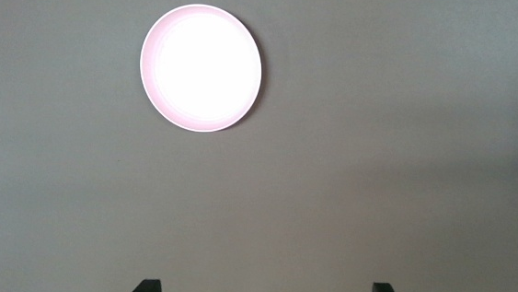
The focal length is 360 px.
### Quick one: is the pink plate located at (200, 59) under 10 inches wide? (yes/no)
yes

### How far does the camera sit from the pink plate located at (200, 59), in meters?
Close to 0.580 meters.

